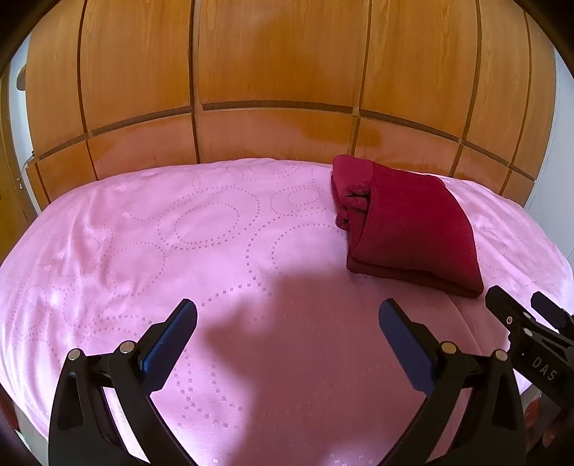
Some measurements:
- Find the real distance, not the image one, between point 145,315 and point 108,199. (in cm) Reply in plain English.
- Straight line: 33.4 cm.
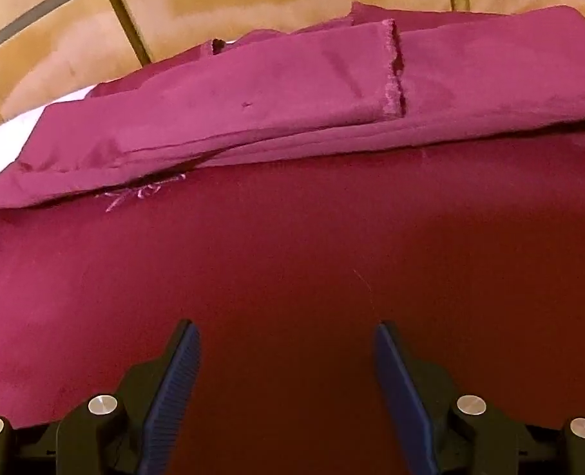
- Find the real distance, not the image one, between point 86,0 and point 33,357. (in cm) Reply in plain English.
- Straight line: 44.4 cm.
